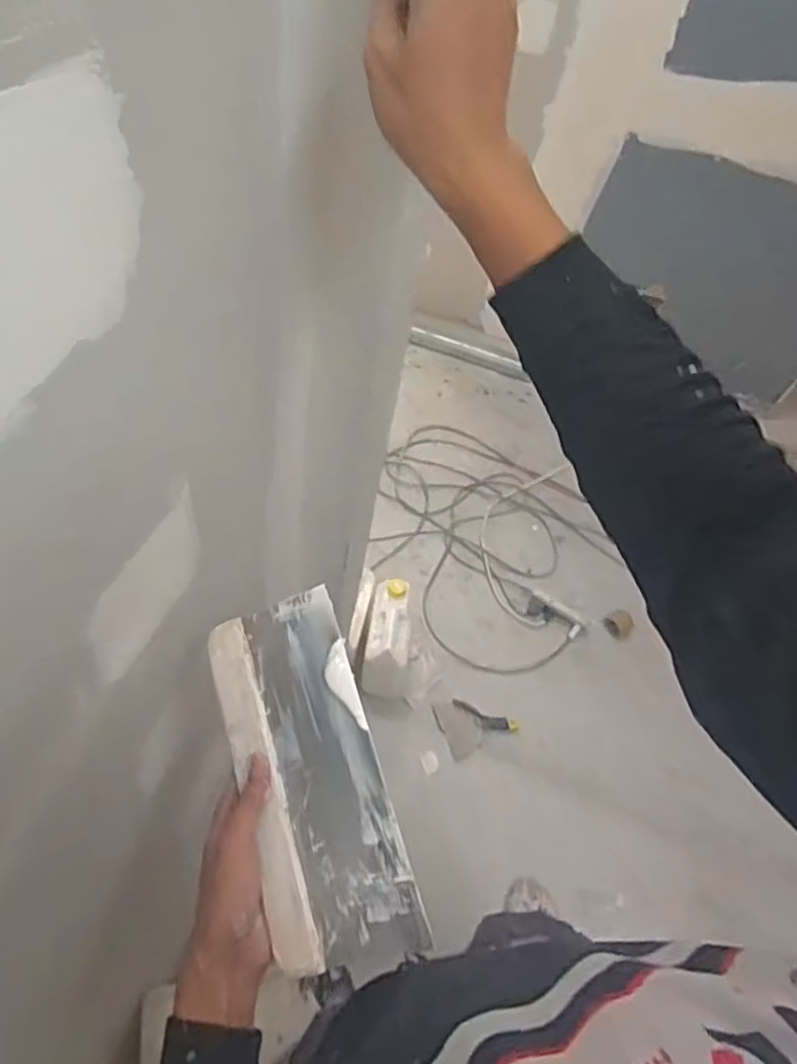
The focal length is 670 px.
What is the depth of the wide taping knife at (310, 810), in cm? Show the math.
Opposite edges: (261, 611), (371, 971)
Physical size across the line of sight: about 28.3 cm
Size in pixels = sqrt((371 - 261)^2 + (971 - 611)^2) = 376 px
Distance from the camera = focal length * physical size / size in pixels = 670 * 28.3 / 376 = 50.4 cm
